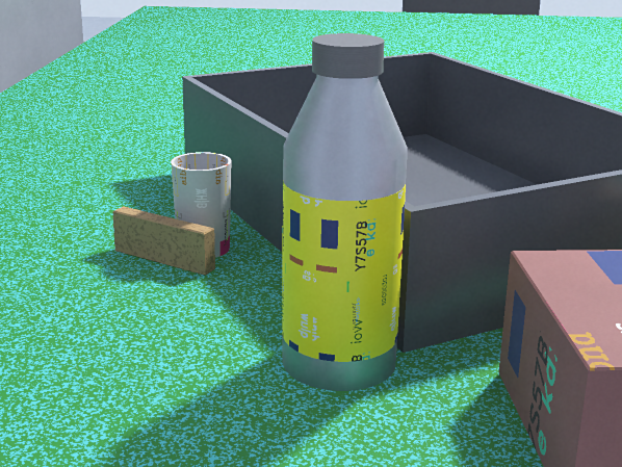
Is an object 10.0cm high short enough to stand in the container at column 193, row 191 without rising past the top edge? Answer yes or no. no
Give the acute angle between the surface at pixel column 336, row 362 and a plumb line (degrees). 1
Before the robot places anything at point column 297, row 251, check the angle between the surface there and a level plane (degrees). 90
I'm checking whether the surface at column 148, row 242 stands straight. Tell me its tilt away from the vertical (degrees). 0
